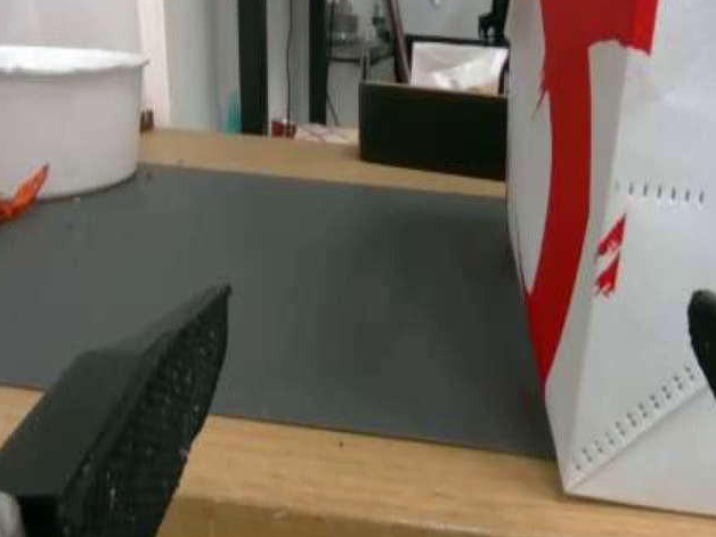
The point at 131,276 sits 38.5cm from the camera.
Looking through the camera, the point at 251,34 is about 99.7cm away.
The camera's distance to the point at 266,251 comes out to 43.4cm.
The camera's distance to the point at 263,505 comes out to 21.3cm.
Along the camera's viewing axis, the point at 316,219 is 50.9cm out.
Relative to the camera, the point at 531,487 sits at a depth of 21.9cm.
